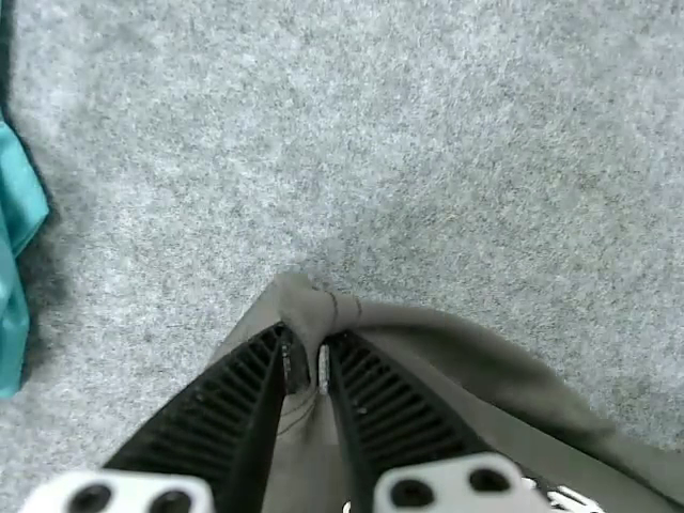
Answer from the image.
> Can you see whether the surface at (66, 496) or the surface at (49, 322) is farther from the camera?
the surface at (49, 322)
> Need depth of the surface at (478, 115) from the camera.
188 mm
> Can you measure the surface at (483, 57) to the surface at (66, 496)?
184 mm
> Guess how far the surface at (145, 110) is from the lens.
177 mm
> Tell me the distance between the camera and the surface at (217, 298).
194 mm
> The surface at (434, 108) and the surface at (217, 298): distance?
112 mm
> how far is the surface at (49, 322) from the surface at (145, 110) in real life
90 mm
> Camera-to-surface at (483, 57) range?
184 mm
